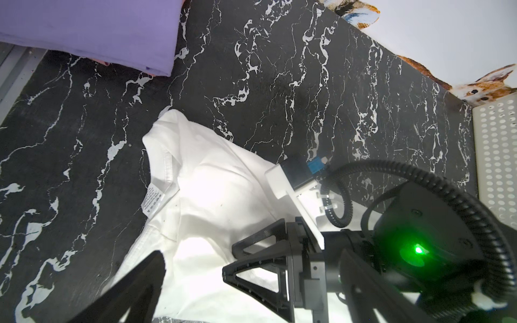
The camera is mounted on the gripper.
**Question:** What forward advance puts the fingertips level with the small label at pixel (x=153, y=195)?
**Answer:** About 11.6 cm

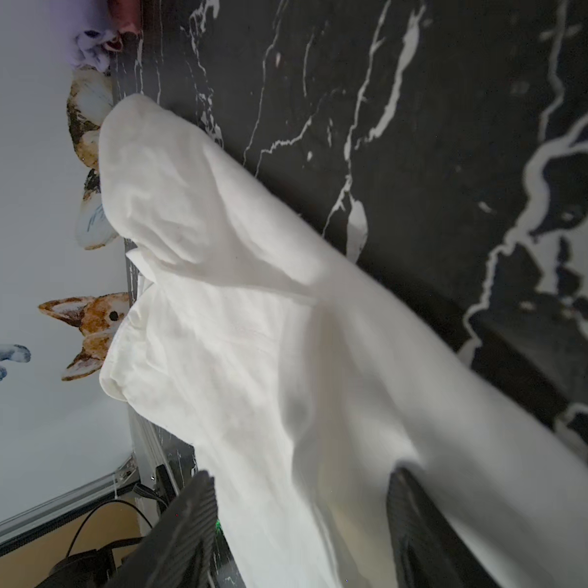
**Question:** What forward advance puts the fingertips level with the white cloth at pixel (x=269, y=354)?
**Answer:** About 4.2 cm

